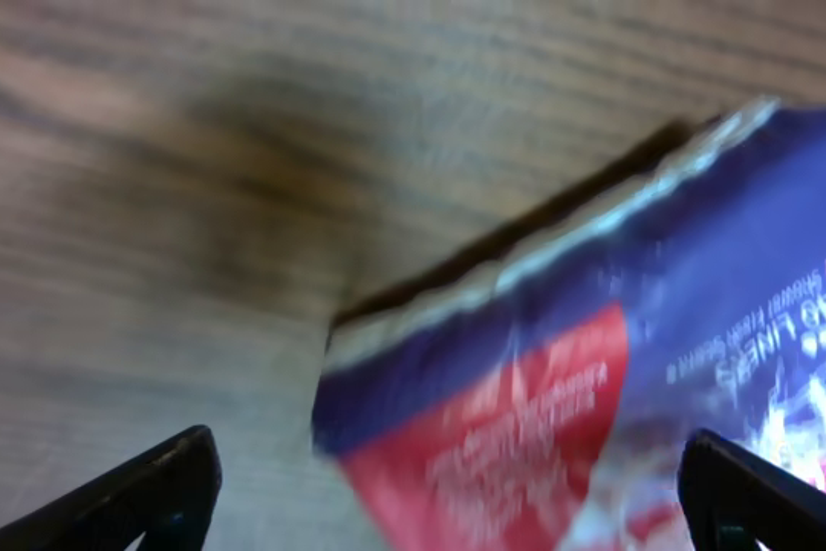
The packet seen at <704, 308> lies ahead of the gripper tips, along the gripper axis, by 2 cm.
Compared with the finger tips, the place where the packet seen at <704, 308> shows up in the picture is higher.
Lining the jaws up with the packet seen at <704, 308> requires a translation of 5 cm right and 2 cm up.
